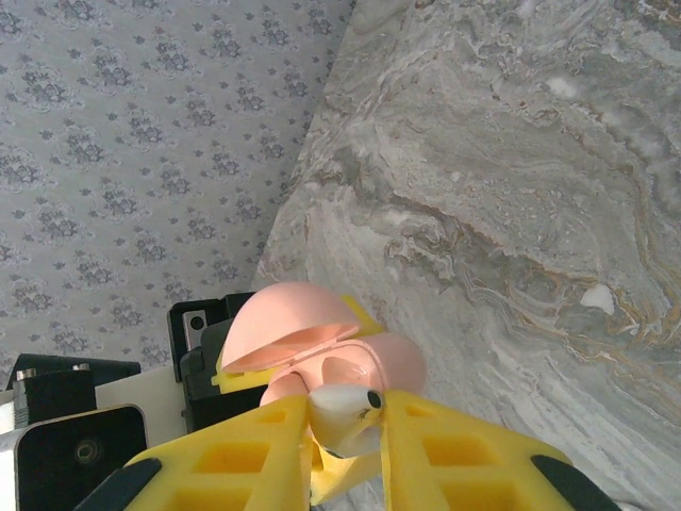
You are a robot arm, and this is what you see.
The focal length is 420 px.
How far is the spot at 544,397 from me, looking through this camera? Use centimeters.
That's 28.5 cm.
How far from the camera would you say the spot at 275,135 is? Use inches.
28.6 in.
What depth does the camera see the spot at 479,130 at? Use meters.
The spot at 479,130 sits about 0.398 m away.
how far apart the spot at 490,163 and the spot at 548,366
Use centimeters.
Close to 18.5 cm.
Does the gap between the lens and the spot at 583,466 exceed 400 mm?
no
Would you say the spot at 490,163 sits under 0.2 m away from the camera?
no
